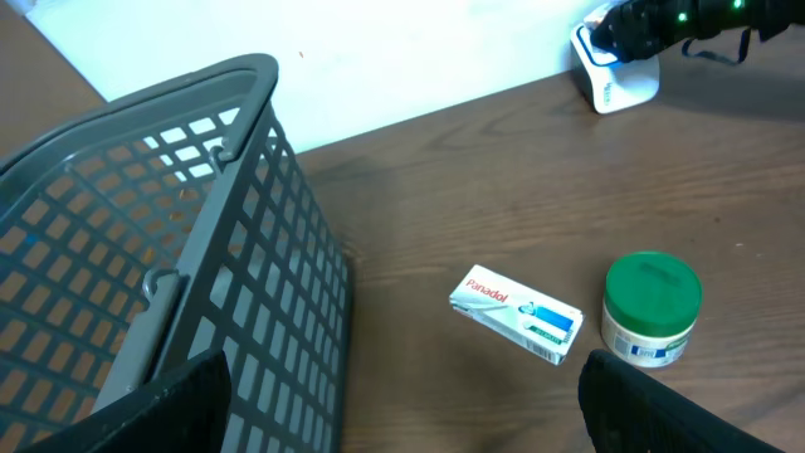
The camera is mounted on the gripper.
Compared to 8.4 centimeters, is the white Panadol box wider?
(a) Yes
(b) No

(b)

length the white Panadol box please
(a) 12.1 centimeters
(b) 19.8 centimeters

(a)

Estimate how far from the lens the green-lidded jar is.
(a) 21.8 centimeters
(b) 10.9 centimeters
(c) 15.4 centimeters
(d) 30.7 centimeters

(d)

